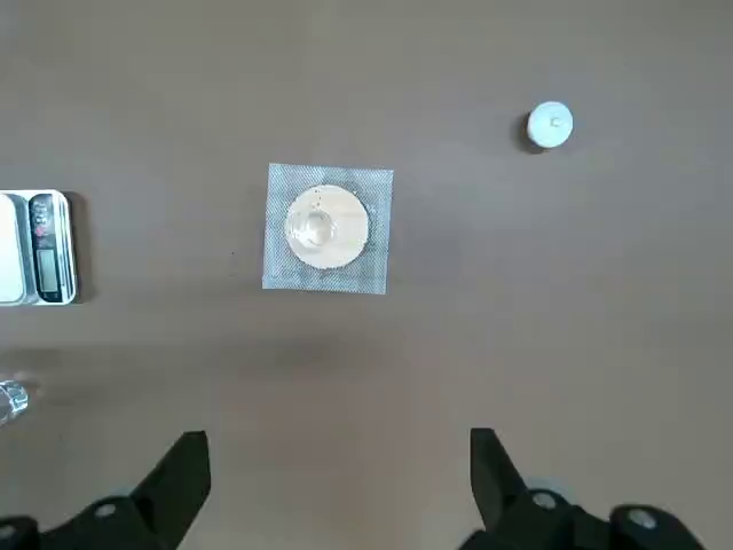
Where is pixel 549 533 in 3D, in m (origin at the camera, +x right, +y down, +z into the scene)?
(0.035, 0.050, 0.086)

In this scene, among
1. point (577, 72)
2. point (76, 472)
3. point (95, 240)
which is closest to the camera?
point (577, 72)

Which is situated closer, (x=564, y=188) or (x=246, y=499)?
(x=564, y=188)

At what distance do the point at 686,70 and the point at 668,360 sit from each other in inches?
14.20

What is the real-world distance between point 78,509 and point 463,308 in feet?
2.013

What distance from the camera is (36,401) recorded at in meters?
0.614

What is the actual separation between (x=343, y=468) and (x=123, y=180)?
0.483m

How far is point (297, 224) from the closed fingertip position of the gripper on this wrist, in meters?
0.308

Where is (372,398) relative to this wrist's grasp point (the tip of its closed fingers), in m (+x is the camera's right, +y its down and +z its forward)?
(0.015, 0.108, 0.439)

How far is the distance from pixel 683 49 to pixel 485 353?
1.443 feet

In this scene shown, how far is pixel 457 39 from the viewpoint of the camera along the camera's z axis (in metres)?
0.540

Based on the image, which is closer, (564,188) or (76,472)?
(564,188)

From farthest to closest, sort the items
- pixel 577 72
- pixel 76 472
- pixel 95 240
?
1. pixel 76 472
2. pixel 95 240
3. pixel 577 72

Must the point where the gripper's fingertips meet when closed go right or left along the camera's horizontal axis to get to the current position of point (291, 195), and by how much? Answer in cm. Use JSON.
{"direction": "left", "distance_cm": 6.8}

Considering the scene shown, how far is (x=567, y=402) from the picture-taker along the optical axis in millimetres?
584

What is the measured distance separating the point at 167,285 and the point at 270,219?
0.229 metres

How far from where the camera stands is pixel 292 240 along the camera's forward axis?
438 millimetres

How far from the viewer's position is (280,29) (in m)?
0.547

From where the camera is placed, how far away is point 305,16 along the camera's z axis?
544mm

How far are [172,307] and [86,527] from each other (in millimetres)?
540

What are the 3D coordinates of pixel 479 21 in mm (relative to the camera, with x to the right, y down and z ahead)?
(136, -312, 536)

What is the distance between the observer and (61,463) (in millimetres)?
623

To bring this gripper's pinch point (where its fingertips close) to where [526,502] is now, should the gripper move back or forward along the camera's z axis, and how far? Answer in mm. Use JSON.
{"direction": "back", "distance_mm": 59}

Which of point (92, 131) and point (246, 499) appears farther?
point (246, 499)

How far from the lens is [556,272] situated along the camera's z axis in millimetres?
566

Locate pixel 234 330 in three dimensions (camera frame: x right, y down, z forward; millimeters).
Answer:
(-178, 72, 591)

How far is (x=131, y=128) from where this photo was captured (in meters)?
0.567
